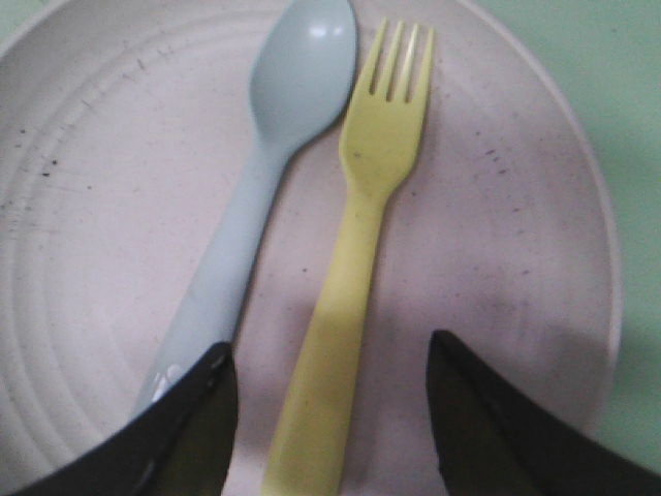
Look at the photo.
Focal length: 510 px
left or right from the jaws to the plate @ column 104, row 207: left
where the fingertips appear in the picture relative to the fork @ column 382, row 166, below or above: below
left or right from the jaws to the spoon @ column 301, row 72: left
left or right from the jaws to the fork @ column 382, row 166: right
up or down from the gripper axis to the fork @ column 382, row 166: up
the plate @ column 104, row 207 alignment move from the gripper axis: left 77 mm; up 21 mm
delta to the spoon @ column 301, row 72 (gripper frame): left 12 mm; up 62 mm; forward 76 mm
